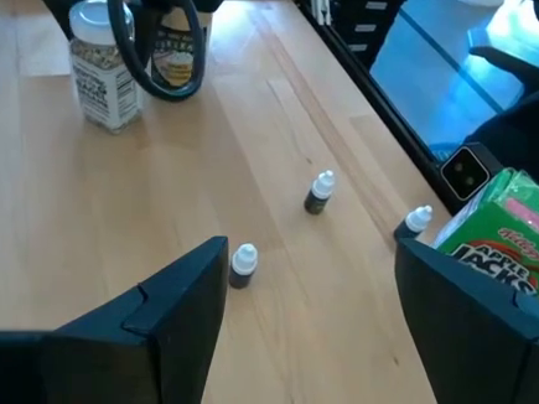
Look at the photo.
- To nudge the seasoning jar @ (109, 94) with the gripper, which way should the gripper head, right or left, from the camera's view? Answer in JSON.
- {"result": "left"}
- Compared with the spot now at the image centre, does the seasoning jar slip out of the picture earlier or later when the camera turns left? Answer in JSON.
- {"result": "later"}
